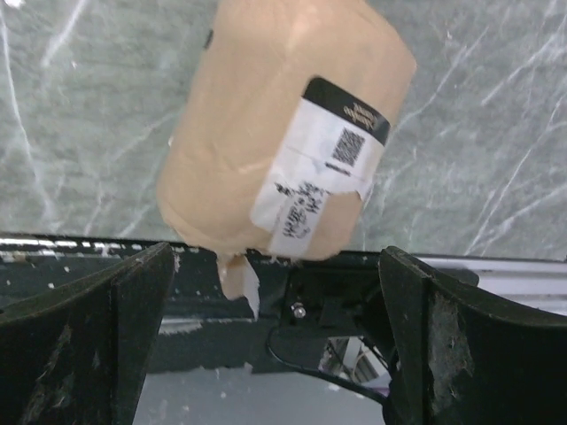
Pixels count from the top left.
### What's the z-distance of the surface at (474, 320) from the camera? No need to be exact.
7 cm

### What's the z-distance of the surface at (17, 374) from the camera? No need to be exact.
6 cm

### What's the z-distance of the barcode-labelled wrapped roll seen at (283, 133) from the camera? No need to be exact.
14 cm

### What's the z-distance of the surface at (163, 288) from the camera? No need to be exact.
14 cm

### What's the z-distance of the surface at (177, 75) from the camera? No need to be exact.
21 cm

### What's the z-distance of the surface at (125, 76) from the camera? No need to be exact.
21 cm

### Please tell me the depth of the surface at (491, 63) as seen from the camera. No need to be exact.
28 cm

